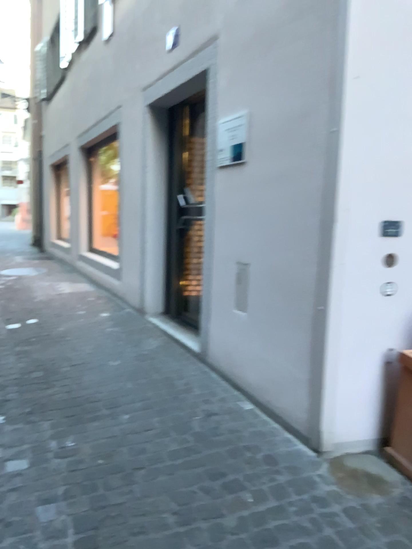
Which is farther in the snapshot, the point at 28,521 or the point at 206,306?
the point at 206,306

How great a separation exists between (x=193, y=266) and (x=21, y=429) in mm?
2271

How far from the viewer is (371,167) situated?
213 centimetres

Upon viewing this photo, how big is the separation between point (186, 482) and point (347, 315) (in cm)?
105

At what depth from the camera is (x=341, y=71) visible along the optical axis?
6.67 ft

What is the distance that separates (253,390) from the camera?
278cm

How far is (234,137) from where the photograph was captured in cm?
292

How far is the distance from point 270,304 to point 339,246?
647mm

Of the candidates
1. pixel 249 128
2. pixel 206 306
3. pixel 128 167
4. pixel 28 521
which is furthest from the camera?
pixel 128 167

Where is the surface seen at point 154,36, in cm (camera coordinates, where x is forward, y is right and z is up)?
(426, -47, 214)

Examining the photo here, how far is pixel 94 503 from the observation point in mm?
1872

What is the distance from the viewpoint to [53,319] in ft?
14.8

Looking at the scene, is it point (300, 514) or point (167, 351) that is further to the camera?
point (167, 351)

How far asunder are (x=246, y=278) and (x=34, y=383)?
1.54 meters

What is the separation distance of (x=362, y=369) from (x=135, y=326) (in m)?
2.55

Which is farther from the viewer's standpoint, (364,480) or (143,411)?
(143,411)

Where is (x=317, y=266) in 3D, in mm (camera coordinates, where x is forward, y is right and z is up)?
(2258, 551, 13)

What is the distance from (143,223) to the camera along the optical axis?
183 inches

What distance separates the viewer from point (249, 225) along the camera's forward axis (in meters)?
2.81

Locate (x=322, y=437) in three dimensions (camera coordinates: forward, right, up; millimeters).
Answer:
(2258, 572, -828)

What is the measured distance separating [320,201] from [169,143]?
2496 millimetres

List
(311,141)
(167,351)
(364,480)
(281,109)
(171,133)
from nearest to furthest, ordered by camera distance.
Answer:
(364,480) < (311,141) < (281,109) < (167,351) < (171,133)

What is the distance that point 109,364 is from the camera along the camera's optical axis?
3.34 metres
